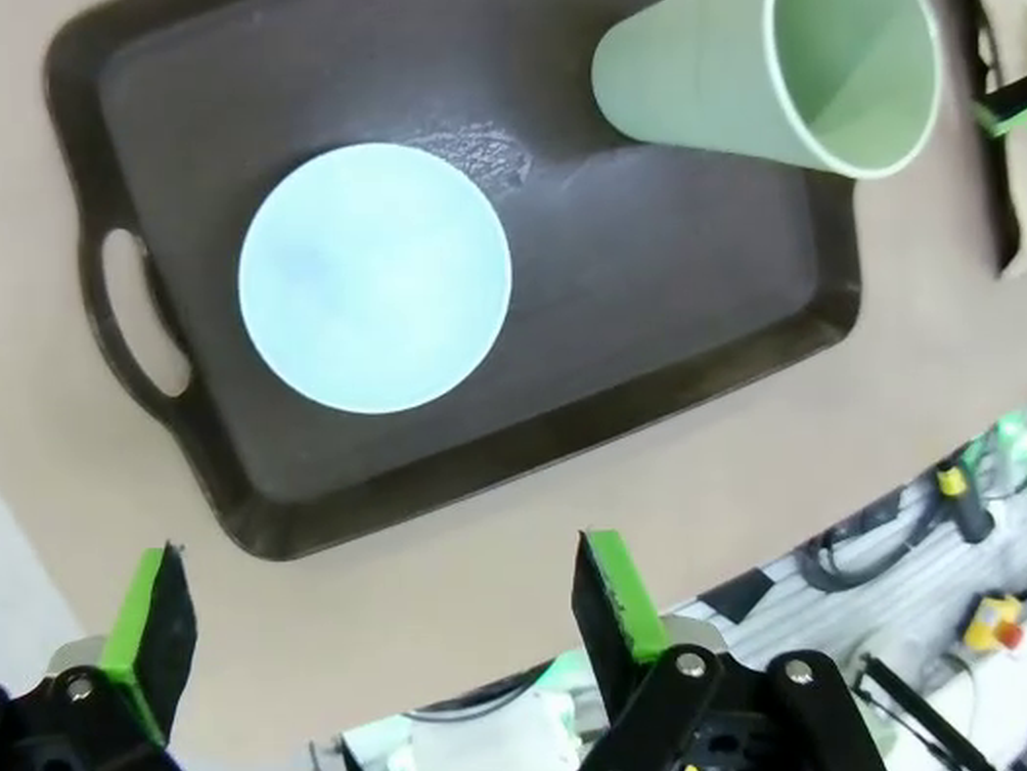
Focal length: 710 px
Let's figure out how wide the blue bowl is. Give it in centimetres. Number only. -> 11.5
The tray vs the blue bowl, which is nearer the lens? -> blue bowl
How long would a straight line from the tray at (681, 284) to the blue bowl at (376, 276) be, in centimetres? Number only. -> 18.2
